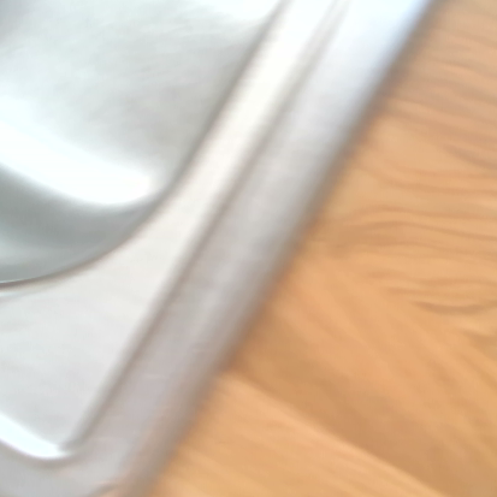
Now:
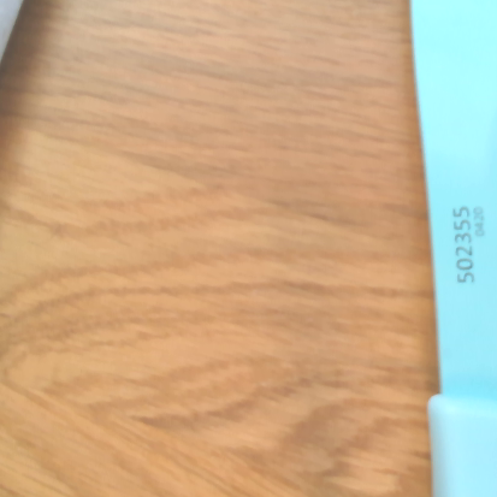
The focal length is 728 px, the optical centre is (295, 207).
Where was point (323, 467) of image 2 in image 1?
out of view
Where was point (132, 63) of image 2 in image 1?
[455, 89]
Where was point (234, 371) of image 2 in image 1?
[476, 286]
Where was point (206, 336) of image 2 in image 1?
[464, 263]
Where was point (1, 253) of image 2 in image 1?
[354, 188]
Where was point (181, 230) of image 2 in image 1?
[462, 197]
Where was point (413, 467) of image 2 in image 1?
out of view
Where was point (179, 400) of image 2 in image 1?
[440, 296]
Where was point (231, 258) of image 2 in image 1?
[489, 220]
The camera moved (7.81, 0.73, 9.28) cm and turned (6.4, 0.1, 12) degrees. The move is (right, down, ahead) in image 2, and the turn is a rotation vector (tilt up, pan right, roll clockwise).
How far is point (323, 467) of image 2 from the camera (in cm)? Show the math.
In image 1: out of view, so can't triangulate
Estimated depth ≈ 14.3 cm
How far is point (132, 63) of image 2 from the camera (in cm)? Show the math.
In image 1: (455, 89)
Lens distortion: small
Without the rotation = (455, 89) rotated by (-6.4, -0.1, -12) degrees = (432, 141)
Shift in x = 432 - 132 = 300 px
Pixels from centre = 432 - 295 = 137 px
Depth = (focal length × move right - pixels from centre × move ahead) / shift = (728 × 7.81 - 137 × 9.28) / 300 = (5685.68 - 1271.36) / 300 = 4414.32 / 300 = 14.7 cm
